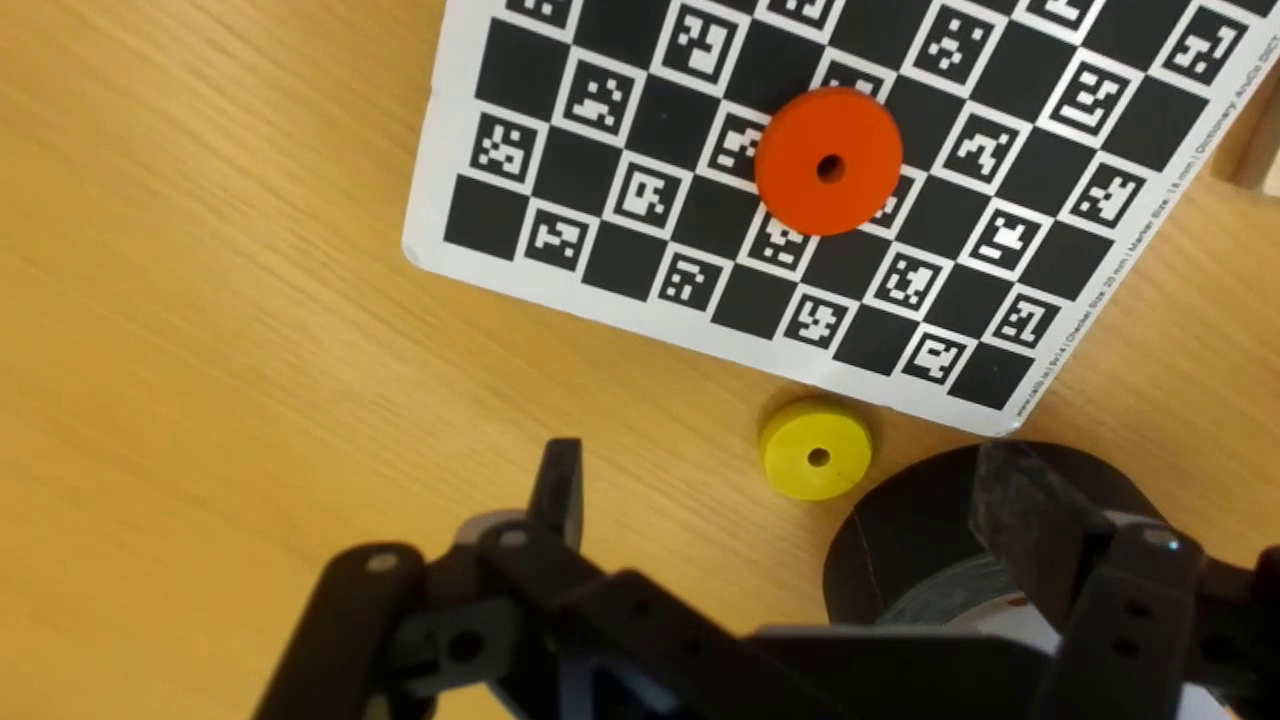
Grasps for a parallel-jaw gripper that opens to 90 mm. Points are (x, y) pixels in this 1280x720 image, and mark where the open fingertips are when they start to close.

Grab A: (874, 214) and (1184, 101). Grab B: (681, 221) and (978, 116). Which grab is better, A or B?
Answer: B

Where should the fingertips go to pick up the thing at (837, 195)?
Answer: [[744, 241], [910, 67]]

